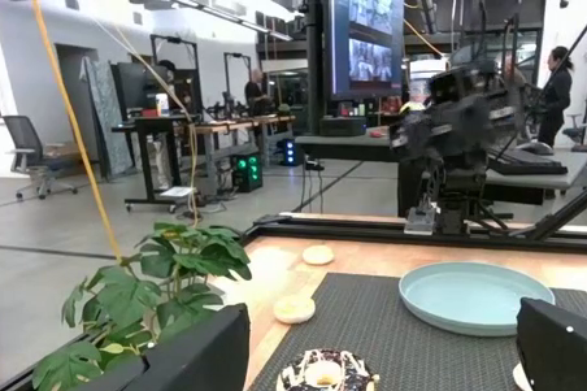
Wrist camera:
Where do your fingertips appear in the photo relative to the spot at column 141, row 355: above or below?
In the photo, the fingertips are above the spot at column 141, row 355.

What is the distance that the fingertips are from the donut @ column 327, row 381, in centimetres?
Looks like 26.6 cm.

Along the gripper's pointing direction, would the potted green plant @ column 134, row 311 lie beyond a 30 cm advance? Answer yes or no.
No.

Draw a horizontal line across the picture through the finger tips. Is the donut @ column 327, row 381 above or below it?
In the picture, the donut @ column 327, row 381 is below the finger tips.

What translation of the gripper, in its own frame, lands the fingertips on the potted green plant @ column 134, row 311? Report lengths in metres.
The fingertips will meet the potted green plant @ column 134, row 311 after a gripper-frame move of 0.183 m to the left, 0.120 m down and 0.209 m forward.

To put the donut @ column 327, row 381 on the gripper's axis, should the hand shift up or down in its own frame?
To aim directly at the donut @ column 327, row 381, the end effector must shift, in its own frame, down.

